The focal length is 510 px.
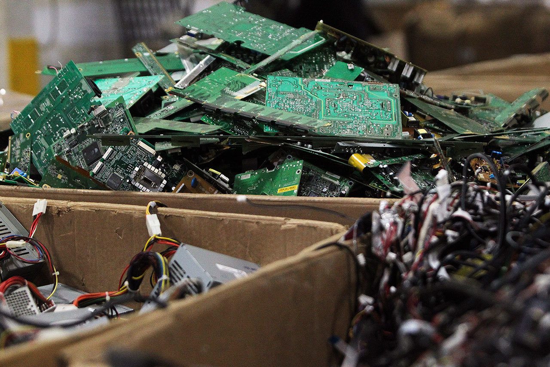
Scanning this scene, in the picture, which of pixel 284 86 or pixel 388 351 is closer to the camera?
pixel 388 351

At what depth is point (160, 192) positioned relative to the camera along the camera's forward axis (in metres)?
2.04

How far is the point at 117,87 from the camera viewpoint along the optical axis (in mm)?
2686

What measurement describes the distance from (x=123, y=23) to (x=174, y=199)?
4.07 metres

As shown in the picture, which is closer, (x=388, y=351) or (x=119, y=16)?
(x=388, y=351)

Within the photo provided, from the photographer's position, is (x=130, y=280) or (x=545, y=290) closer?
(x=545, y=290)

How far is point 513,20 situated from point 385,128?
341cm

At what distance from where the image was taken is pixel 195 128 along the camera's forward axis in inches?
86.7

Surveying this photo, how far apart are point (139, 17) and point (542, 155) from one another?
14.3 feet

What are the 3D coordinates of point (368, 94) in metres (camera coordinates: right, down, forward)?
(0.42, -0.40, 2.33)

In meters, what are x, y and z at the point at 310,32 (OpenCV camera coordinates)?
(0.19, -0.80, 2.71)

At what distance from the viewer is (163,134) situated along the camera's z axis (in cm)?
223

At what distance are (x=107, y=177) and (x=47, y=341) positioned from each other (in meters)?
1.31

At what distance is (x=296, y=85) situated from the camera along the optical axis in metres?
2.34

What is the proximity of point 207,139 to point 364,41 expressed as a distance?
100 centimetres

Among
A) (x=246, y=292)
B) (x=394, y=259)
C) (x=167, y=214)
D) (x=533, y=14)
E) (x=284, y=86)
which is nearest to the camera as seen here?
(x=246, y=292)

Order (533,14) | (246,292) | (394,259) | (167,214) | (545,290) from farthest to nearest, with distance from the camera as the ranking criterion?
(533,14), (167,214), (394,259), (246,292), (545,290)

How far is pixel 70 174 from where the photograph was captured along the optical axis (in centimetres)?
231

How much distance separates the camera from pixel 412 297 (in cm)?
119

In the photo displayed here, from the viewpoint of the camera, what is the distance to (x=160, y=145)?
2.19 meters

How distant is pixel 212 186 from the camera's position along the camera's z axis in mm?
2273

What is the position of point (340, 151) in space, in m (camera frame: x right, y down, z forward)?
(0.27, -0.13, 2.10)

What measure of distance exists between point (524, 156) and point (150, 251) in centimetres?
166
